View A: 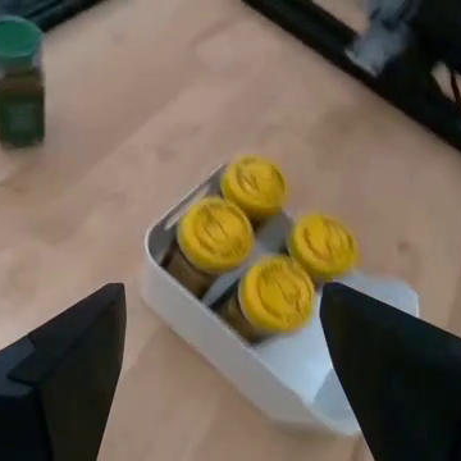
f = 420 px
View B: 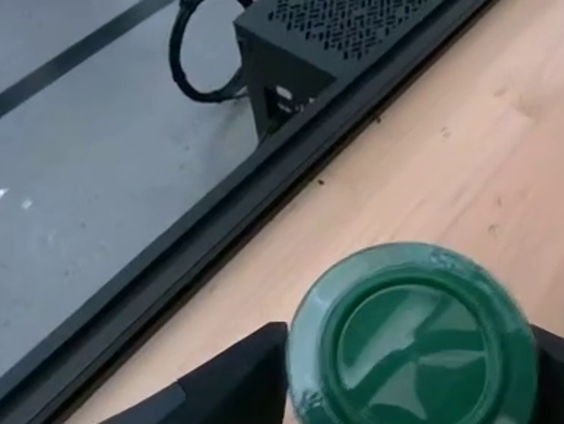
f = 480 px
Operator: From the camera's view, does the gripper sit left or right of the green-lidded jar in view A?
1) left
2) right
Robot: 2)
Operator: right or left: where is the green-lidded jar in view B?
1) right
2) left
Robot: 1)
